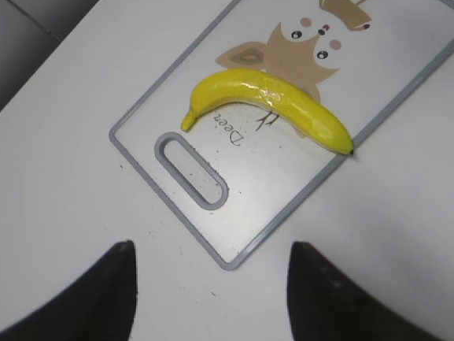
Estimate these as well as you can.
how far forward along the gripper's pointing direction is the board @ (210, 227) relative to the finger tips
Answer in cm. 26.2
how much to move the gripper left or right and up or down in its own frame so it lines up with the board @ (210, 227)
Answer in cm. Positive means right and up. [0.5, -13.9]
